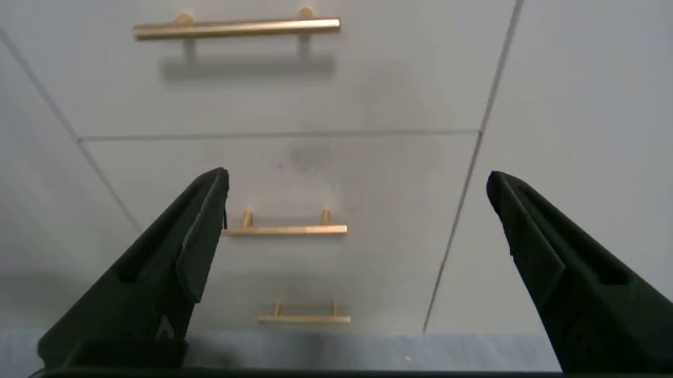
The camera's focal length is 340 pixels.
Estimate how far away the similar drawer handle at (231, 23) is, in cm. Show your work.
Physical size ≈ 14.9 cm
Edge pixels: (133, 28), (338, 19)
Apparent size = √((338 − 133)² + (28 − 19)²) = 205 px
Distance from the camera = focal length × physical size ÷ apparent size = 340 × 14.9 ÷ 205 = 24.7 cm
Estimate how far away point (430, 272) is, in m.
0.56
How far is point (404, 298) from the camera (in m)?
0.62
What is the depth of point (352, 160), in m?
0.38
